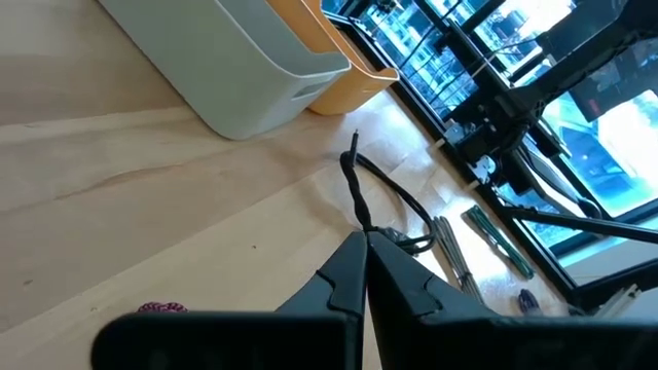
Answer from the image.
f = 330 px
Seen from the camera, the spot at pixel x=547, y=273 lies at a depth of 67.0 centimeters.
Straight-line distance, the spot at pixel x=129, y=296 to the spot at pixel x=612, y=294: 78.7 centimeters.
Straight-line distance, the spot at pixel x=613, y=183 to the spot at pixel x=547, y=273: 311.6 centimeters.
